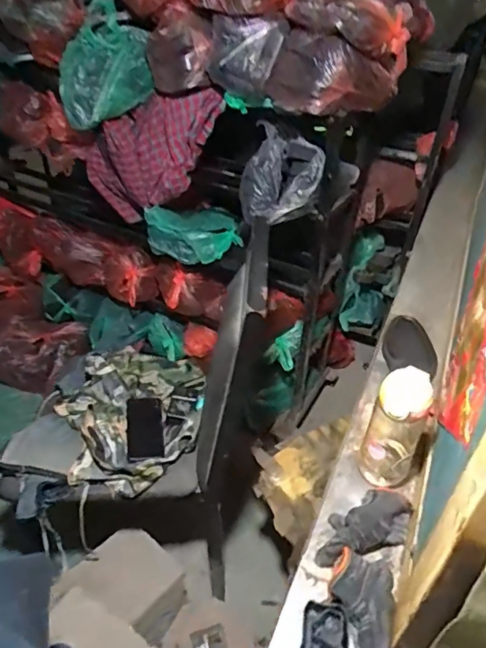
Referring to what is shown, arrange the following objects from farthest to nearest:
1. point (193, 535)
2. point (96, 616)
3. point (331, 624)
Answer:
point (193, 535) > point (96, 616) > point (331, 624)

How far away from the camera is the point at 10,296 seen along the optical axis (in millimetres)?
2020

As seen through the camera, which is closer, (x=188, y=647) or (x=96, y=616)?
(x=96, y=616)

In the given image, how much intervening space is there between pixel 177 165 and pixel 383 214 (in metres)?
0.73

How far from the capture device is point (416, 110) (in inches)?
59.65

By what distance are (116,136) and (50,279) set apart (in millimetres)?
820

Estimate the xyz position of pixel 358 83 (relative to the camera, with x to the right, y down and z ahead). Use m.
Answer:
(0.237, -0.495, 1.001)

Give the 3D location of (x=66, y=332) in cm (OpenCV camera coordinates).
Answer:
(-65.8, 3.3, 180.3)

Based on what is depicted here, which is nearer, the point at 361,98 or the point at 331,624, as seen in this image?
the point at 331,624

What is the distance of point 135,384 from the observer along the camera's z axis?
114.5 centimetres

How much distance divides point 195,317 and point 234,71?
81.1 cm

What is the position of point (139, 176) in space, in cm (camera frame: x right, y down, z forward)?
(-29.4, -41.8, 138.0)

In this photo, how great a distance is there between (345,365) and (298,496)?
1.01 meters

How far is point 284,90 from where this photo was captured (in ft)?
3.86

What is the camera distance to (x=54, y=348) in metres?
1.73

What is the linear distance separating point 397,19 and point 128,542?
128.2 centimetres

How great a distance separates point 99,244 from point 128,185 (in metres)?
0.41

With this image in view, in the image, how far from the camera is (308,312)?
140.8 centimetres

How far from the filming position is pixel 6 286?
201.7cm

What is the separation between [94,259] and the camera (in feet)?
5.55

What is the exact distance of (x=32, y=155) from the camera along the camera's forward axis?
2.35 m

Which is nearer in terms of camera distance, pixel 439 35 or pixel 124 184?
pixel 124 184

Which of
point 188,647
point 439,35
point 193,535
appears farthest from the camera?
point 439,35
